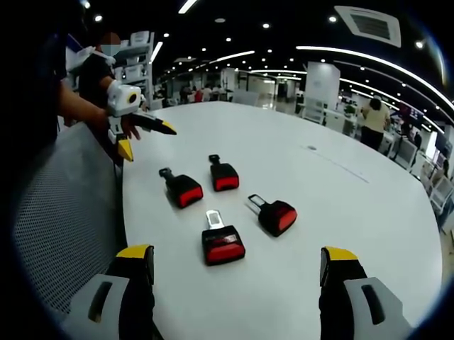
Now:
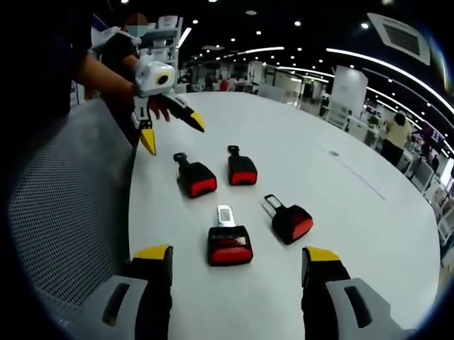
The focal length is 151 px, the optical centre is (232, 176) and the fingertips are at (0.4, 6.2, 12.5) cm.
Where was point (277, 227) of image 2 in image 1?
[263, 223]
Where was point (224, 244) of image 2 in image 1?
[217, 244]
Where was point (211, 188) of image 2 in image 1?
[198, 197]
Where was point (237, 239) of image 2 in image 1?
[228, 237]
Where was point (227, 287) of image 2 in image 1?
[226, 283]
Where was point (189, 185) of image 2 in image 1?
[178, 196]
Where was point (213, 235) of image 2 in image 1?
[206, 238]
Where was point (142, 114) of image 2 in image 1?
[117, 129]
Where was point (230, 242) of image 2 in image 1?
[222, 241]
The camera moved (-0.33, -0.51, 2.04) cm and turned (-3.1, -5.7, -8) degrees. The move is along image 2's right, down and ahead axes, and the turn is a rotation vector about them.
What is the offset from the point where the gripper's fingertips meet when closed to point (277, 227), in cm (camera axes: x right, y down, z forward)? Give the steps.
Same point in image 1: (263, 223)
Lens distortion: small
With the camera's turn undone = (263, 223) rotated by (3.1, 5.7, 8) degrees = (272, 220)
Parallax in y = 220 - 227 = -7 px, too small to triangulate
Depth by eye: about 20.1 cm
Right of the camera: about 6.4 cm
Down from the camera: about 7.4 cm
From the fingertips = (right, down, depth) - fingertips = (6.4, 7.4, 20.1) - (0.4, 6.2, 12.5) = (6.0, 1.2, 7.6) cm
Between the fingers? no
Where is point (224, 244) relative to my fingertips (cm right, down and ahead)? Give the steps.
Same point in image 1: (217, 244)
Lens distortion: small
With the camera's turn undone = (217, 244) rotated by (3.1, 5.7, 8) degrees = (224, 232)
Parallax in y = 232 - 244 = -12 px
Pixels from centre = 232 - 176 = 56 px
Depth = (focal length * move down - pixels from centre * move ahead) / parallax = (151 * (-0.51) - 56 * 2.04) / (-12) = (-77.01 - 114.24) / (-12) = -191.25 / (-12) = 15.9 cm
Right of the camera: about -0.9 cm
Down from the camera: about 7.8 cm
From the fingertips = (right, down, depth) - fingertips = (-0.9, 7.8, 15.9) - (0.4, 6.2, 12.5) = (-1.3, 1.6, 3.4) cm
Between the fingers? no
